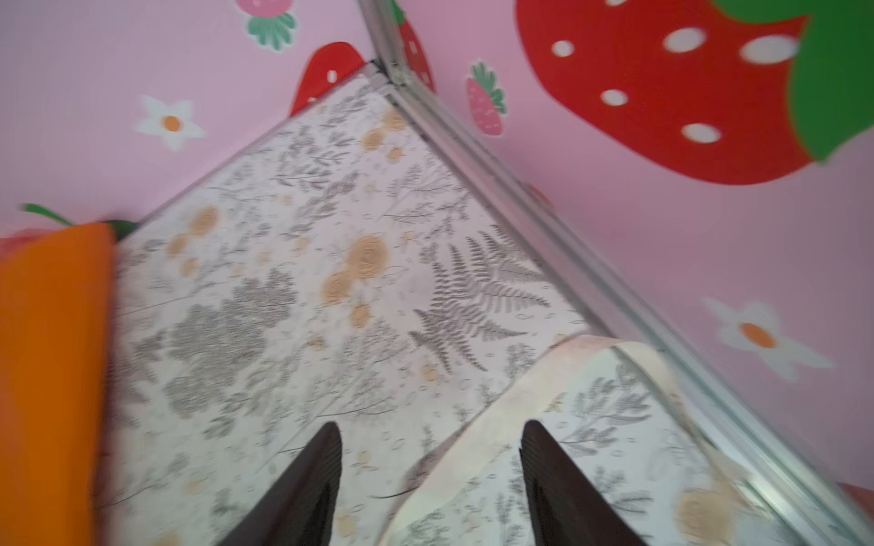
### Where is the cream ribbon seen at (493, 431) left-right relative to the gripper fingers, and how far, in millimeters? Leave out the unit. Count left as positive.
-48

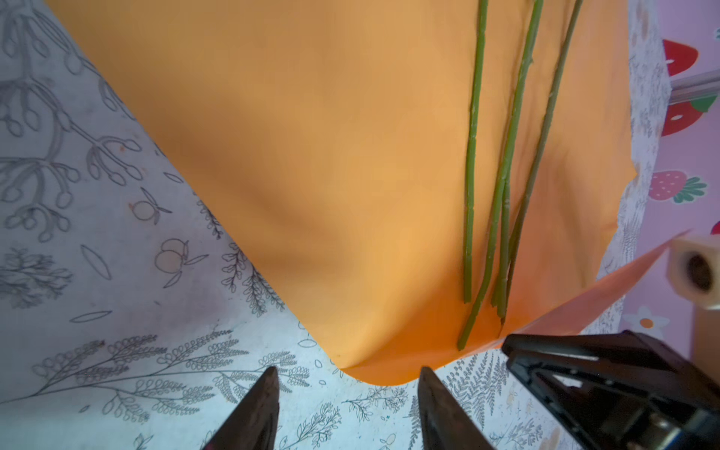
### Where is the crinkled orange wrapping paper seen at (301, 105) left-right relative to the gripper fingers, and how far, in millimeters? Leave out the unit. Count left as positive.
22

